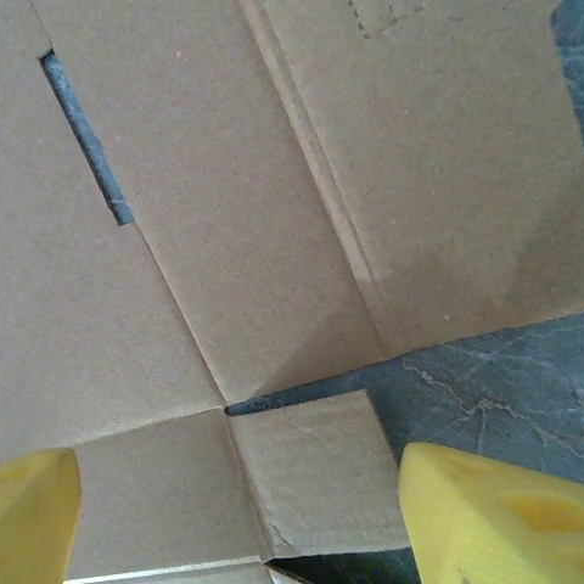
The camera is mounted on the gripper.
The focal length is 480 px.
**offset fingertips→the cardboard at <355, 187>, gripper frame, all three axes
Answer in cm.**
2.3 cm to the right, 4.9 cm up and 2.4 cm forward

